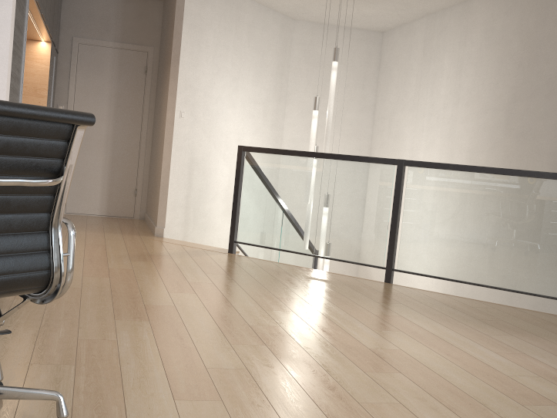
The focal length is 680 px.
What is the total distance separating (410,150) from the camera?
8.05 m

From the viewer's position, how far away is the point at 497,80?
6452mm

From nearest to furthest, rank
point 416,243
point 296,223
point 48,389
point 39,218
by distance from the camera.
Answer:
1. point 39,218
2. point 48,389
3. point 416,243
4. point 296,223

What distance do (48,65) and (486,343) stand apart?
5093mm

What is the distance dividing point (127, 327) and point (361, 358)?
117 cm

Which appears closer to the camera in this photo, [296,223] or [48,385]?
[48,385]

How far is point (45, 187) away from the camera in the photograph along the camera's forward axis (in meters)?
1.97

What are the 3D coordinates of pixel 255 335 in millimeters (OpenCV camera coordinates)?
(-120, 649, 3525)

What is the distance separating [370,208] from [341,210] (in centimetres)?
26

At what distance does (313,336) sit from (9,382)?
1.64 m

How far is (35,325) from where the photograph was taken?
3.26 m

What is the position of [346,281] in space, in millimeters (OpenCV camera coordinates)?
(536, 572, 5471)

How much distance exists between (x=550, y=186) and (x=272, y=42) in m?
4.32

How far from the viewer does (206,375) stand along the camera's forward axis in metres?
2.80

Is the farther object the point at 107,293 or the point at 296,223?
the point at 296,223

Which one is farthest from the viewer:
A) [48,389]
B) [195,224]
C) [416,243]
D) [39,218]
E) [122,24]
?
[122,24]

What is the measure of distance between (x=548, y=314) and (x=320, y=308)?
1763 mm

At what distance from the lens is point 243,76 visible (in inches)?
310

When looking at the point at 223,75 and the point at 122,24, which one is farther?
the point at 122,24

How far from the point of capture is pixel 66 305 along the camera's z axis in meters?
3.72

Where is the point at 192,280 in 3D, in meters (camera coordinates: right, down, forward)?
(-0.61, 0.51, 4.83)

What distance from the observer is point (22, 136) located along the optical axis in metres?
1.83

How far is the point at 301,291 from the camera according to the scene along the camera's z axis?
191 inches
